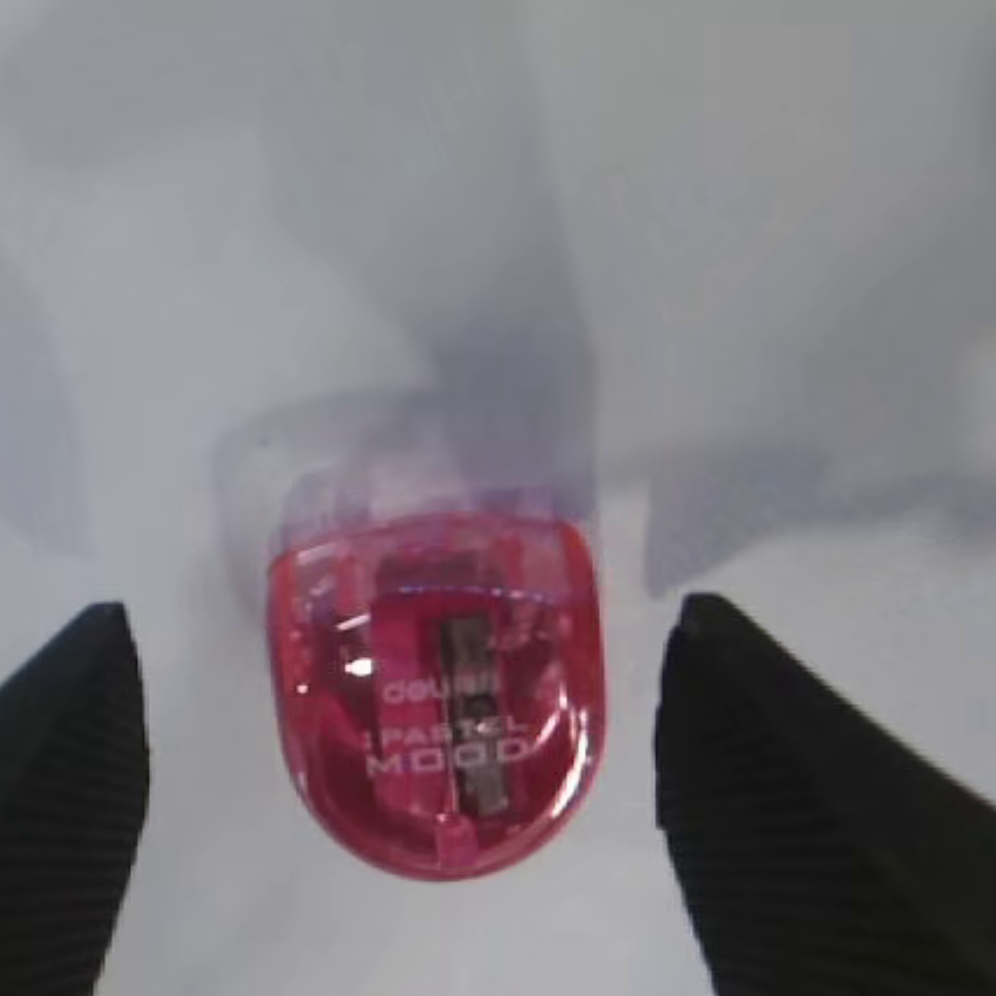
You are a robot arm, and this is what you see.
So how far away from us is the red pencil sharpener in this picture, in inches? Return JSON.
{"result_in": 4.8}
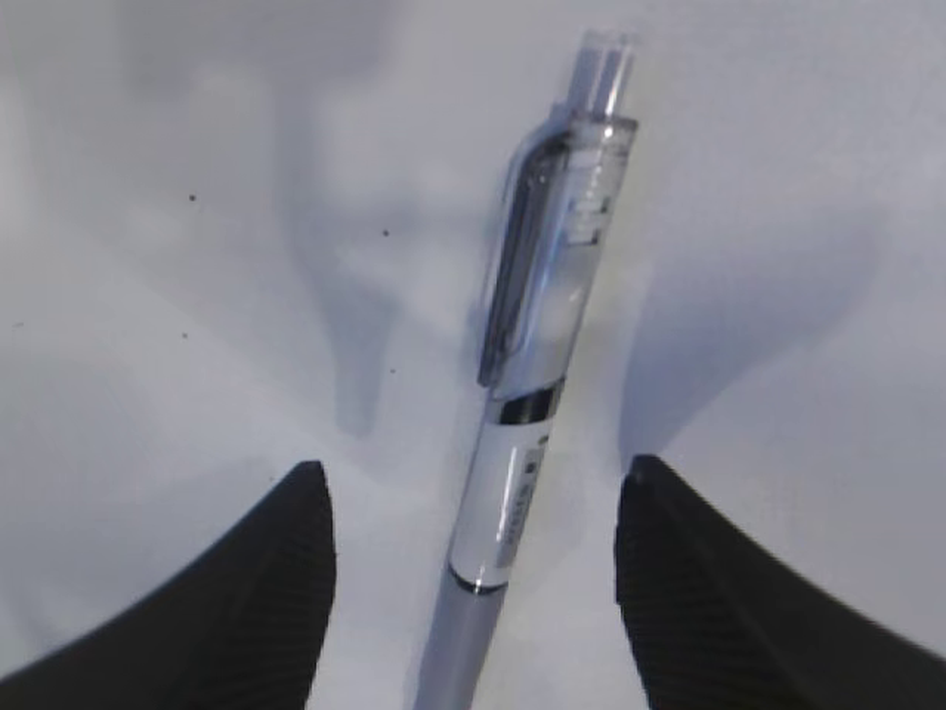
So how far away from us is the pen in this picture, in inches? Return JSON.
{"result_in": 4.3}
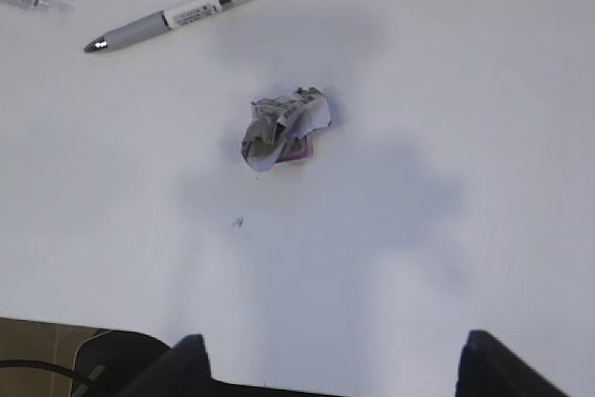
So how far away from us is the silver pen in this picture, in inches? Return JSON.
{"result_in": 12.6}
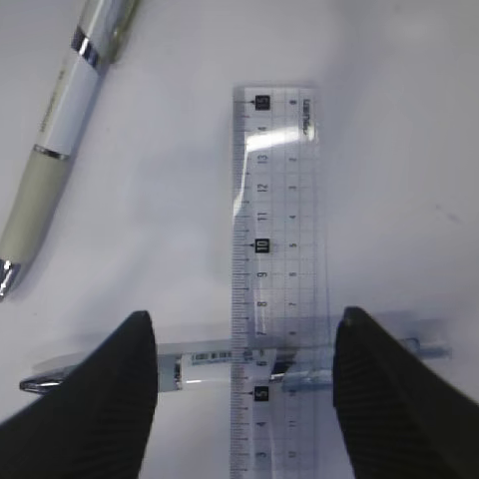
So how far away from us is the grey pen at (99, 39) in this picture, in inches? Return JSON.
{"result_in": 6.3}
